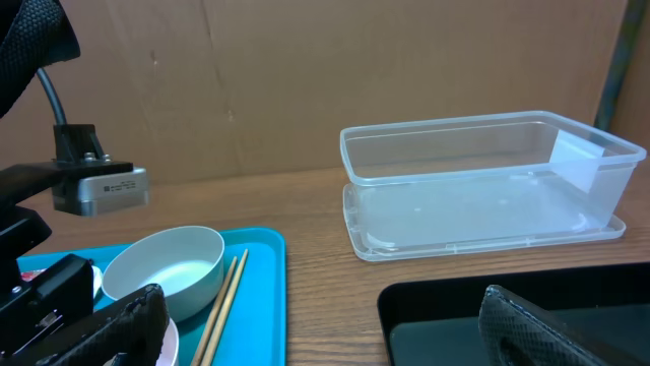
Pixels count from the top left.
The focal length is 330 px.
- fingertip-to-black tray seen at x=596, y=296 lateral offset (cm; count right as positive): +24.7
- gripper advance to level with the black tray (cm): 15.5
